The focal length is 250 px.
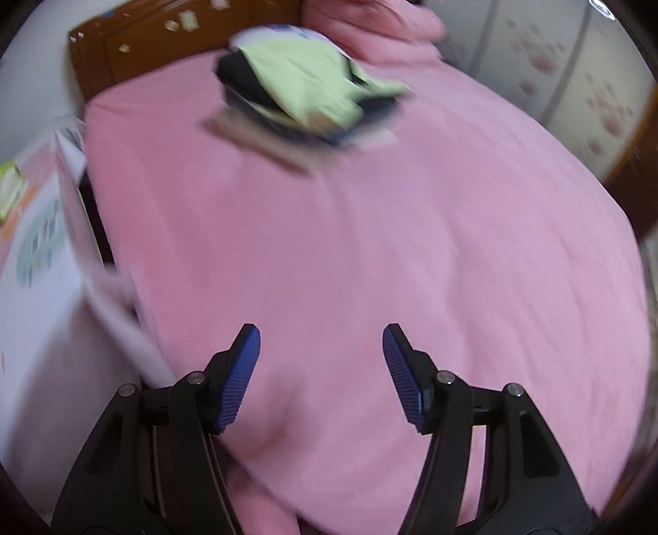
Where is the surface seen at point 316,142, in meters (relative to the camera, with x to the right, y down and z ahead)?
(-0.015, -0.191, 0.358)

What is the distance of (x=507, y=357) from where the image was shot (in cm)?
21.3

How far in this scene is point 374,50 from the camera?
811 mm

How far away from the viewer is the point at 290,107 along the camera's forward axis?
0.324 meters

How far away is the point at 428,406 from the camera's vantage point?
69 mm

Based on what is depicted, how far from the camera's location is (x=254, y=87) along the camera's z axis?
325 millimetres

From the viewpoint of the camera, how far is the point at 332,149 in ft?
1.155

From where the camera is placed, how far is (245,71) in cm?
31.7

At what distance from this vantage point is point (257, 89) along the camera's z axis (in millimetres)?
326

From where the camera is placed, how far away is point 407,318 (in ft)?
0.749

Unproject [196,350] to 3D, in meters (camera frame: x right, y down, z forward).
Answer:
(-0.114, 0.075, 0.192)
